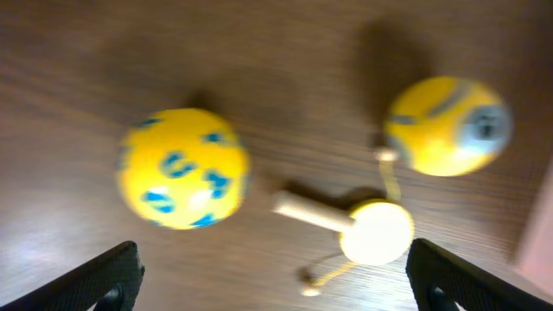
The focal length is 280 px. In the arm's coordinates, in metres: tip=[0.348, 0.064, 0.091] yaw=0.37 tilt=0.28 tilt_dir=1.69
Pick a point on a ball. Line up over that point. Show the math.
Ball: at (183, 169)
Going straight down, the gripper lands at: (265, 177)
Gap right in the image: about -0.038 m
Gap up in the image: about 0.021 m
Image right, in the arm's axes = (cos(yaw), sin(yaw)) = (cos(0.37), sin(0.37)) = (0.932, 0.362)
Image up, in the arm's axes = (-sin(yaw), cos(yaw)) = (-0.362, 0.932)
Move = gap right * image right + gap up * image up = -0.038 * (0.932, 0.362) + 0.021 * (-0.362, 0.932) = (-0.043, 0.006) m
Target = tip + move = (0.348, 0.064) + (-0.043, 0.006) = (0.305, 0.070) m
Distance to move = sqrt((-0.043)^2 + 0.006^2) = 0.043 m
Lined up before moving (within 0.02 m)? 0.043 >= 0.02, so no
